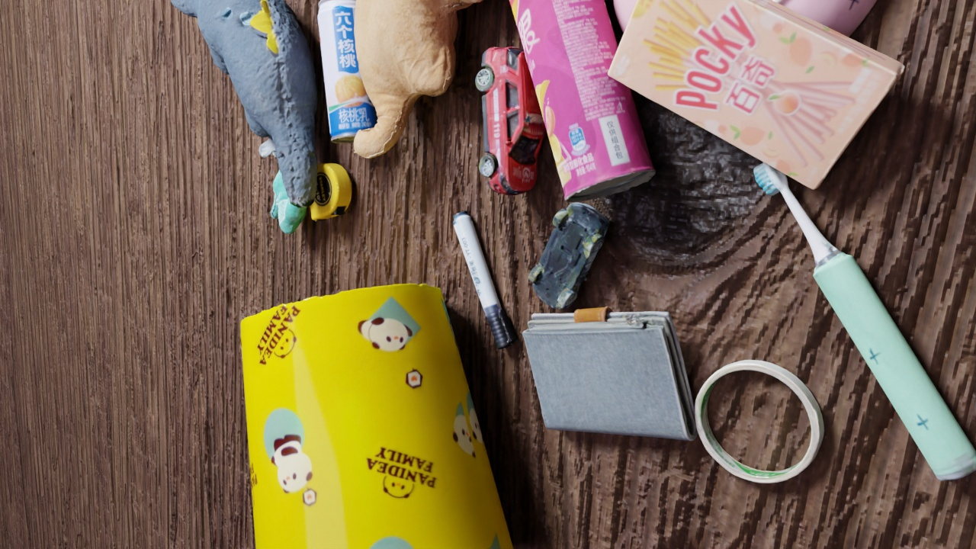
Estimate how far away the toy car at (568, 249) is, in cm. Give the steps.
Opposite edges: (590, 205), (543, 301)
Physical span ~ 8.7 cm
Span in pixels = sqrt((590 - 543)**2 + (301 - 205)**2) = 107 px
Focal length ~ 700 px
Distance from the camera = focal length * physical span / span in pixels = 700 * 8.7 / 107 = 56.9 cm
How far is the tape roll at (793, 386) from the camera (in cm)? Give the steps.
Opposite edges: (695, 421), (824, 422)
Physical span ~ 9.1 cm
Span in pixels = sqrt((824 - 695)**2 + (422 - 421)**2) = 129 px
Distance from the camera = focal length * physical span / span in pixels = 700 * 9.1 / 129 = 49.4 cm
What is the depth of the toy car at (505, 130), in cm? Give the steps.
Opposite edges: (507, 47), (514, 195)
Physical span ~ 12.1 cm
Span in pixels = sqrt((514 - 507)**2 + (195 - 47)**2) = 148 px
Distance from the camera = focal length * physical span / span in pixels = 700 * 12.1 / 148 = 57.2 cm
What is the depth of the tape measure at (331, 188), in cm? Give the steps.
Opposite edges: (336, 163), (323, 219)
Physical span ~ 6.2 cm
Span in pixels = sqrt((336 - 323)**2 + (219 - 163)**2) = 57 px
Distance from the camera = focal length * physical span / span in pixels = 700 * 6.2 / 57 = 76.1 cm
